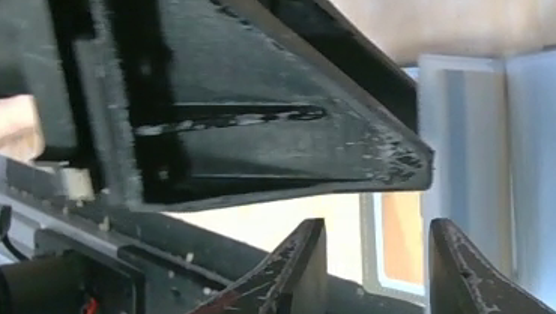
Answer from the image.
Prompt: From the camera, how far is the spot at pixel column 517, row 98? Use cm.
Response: Depth: 22.1 cm.

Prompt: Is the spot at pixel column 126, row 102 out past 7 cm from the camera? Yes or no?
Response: Yes

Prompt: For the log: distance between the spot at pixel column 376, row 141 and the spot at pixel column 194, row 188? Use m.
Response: About 0.053 m.

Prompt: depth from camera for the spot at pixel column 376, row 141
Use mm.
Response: About 176 mm.

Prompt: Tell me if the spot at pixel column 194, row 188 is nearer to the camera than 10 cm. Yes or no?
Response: No

